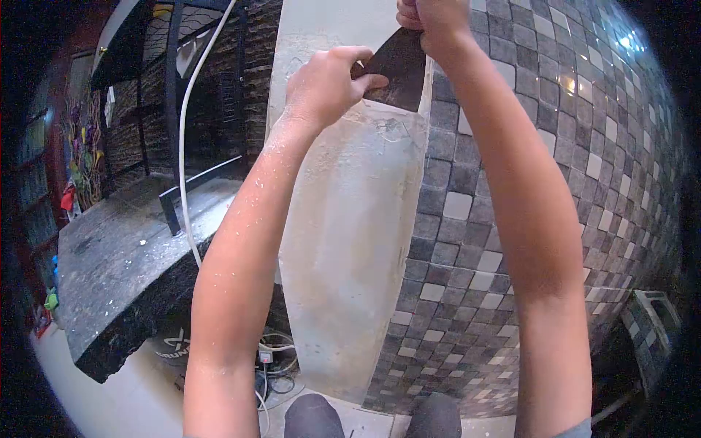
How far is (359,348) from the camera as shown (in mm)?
515

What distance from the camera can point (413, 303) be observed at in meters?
0.390

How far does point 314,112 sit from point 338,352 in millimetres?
600

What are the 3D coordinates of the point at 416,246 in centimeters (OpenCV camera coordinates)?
(10.4, 3.8, 34.5)

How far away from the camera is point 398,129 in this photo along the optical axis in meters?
0.295

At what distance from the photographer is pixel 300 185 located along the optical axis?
0.373m

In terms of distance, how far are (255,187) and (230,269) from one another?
2.67 inches

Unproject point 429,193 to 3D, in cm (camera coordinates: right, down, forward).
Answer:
(11.1, -4.1, 30.6)

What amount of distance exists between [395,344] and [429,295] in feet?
0.594

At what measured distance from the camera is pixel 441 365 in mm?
448

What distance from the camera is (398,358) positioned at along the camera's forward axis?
479mm

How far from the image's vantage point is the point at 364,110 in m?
0.296

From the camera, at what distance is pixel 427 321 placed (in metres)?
0.400

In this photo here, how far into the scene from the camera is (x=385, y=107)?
284 mm

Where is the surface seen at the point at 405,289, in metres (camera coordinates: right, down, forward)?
(0.097, 0.122, 0.385)
